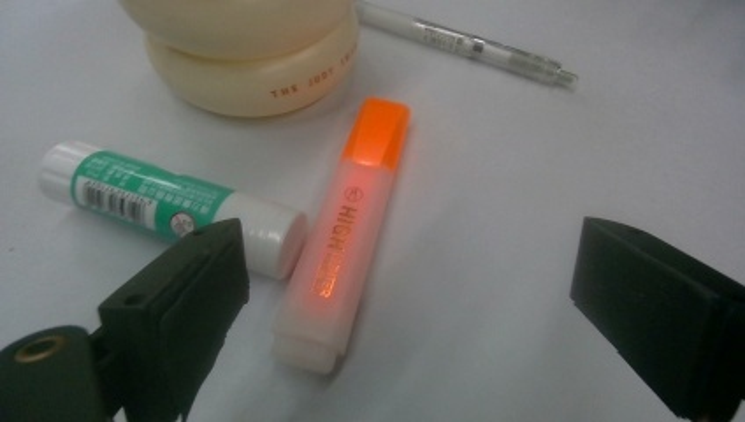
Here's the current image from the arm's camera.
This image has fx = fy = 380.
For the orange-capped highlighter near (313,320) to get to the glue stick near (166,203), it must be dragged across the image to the left.
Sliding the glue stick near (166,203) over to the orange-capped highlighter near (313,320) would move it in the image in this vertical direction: down.
